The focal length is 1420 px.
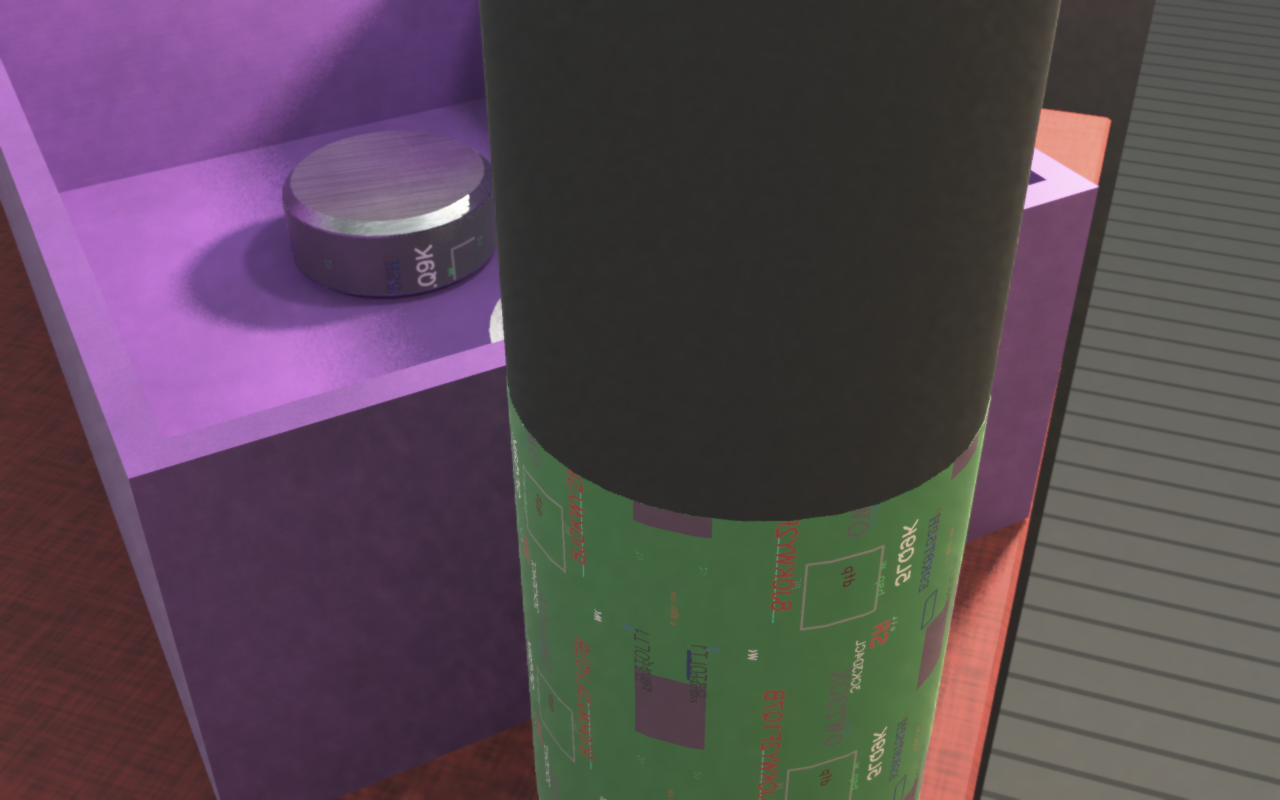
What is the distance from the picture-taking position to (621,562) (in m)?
0.240

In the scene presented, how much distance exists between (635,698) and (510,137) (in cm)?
10.6

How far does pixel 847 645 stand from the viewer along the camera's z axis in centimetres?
24.8

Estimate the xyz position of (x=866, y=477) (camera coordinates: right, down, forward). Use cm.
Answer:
(3.6, 1.2, 22.5)

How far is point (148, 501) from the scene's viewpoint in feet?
0.969

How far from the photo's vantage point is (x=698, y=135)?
18.8 centimetres

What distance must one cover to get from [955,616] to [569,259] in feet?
0.828

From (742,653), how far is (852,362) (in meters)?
0.062

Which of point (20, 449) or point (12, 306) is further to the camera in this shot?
point (12, 306)

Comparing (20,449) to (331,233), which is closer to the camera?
(20,449)

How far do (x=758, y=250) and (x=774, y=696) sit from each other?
0.300ft

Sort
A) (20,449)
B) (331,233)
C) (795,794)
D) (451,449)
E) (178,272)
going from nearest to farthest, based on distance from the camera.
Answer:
1. (795,794)
2. (451,449)
3. (20,449)
4. (331,233)
5. (178,272)

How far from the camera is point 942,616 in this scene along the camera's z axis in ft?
0.878

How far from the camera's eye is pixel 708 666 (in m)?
0.247

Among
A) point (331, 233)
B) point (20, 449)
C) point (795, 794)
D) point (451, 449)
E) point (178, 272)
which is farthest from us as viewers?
point (178, 272)

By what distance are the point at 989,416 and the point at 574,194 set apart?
247 mm

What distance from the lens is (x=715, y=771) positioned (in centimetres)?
26.4

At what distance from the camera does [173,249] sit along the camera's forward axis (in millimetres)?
592

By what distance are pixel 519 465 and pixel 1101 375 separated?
1788 millimetres

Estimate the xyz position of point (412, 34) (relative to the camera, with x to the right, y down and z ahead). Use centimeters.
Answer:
(-10.7, -17.2, 67.1)

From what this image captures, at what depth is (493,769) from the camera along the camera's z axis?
38.0cm

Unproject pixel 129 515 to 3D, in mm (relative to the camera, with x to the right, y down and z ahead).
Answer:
(-123, 28, 344)

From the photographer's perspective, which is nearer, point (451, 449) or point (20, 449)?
point (451, 449)
